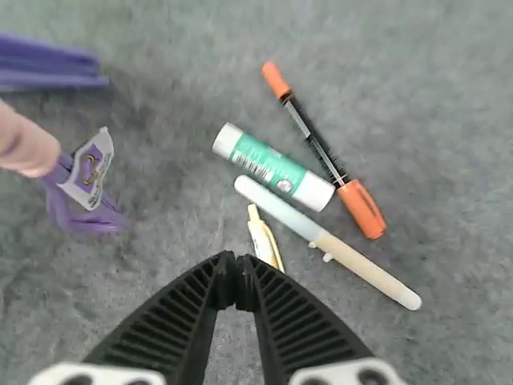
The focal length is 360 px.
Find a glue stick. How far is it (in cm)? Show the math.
Location: (272, 168)
Edge pixels: (218, 135), (329, 201)
Apparent span = sqrt((329 - 218)^2 + (201 - 135)^2) = 129 px
Real span: about 8.2 cm
Distance = focal length * real span / apparent span = 360 * 8.2 / 129 = 22.9 cm
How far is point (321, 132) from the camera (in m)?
0.254
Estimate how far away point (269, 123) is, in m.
0.250
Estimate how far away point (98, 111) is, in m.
0.237
